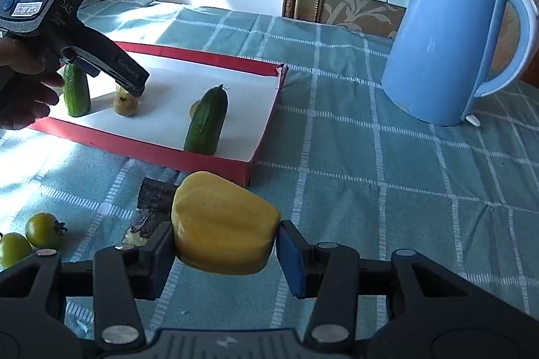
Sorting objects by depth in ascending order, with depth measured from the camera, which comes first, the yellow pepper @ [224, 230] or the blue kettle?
the yellow pepper
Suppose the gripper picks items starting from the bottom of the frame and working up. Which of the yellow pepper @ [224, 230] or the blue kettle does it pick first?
the yellow pepper
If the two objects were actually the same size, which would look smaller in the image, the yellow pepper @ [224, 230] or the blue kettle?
the blue kettle
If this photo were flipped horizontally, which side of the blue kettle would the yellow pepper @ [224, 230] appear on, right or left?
right
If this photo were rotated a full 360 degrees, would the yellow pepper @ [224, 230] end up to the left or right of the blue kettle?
left
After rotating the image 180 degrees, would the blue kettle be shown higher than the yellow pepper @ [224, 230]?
no
